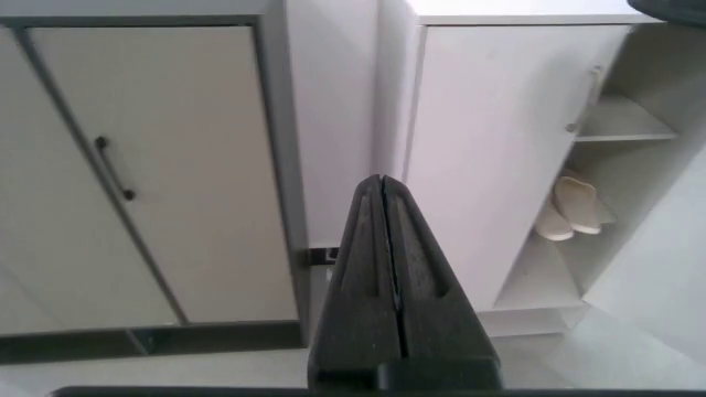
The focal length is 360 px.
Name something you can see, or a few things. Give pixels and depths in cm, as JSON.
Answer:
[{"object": "cabinet door", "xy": [498, 143], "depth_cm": 52.2}]

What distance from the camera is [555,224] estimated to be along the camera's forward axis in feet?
2.416

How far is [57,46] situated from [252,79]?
0.209 m

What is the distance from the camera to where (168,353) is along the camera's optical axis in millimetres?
900

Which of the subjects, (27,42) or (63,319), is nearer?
(27,42)

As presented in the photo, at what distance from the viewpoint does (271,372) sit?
882 mm

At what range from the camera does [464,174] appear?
1.827ft

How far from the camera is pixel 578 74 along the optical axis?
0.458m

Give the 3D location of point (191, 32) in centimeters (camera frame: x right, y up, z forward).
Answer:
(-17.1, 18.3, 39.8)

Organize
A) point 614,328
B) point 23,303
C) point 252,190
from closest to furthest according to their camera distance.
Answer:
point 252,190 → point 23,303 → point 614,328

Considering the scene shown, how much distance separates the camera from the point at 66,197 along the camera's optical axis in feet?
1.797

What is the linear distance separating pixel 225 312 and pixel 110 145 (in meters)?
0.424

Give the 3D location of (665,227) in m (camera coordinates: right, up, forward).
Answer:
(0.574, -0.048, 0.660)

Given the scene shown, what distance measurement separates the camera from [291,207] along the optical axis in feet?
2.089

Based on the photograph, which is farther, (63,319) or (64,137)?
(63,319)

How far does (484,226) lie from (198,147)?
48.1 cm

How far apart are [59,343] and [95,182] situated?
578 millimetres

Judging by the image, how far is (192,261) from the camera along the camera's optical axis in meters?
0.656
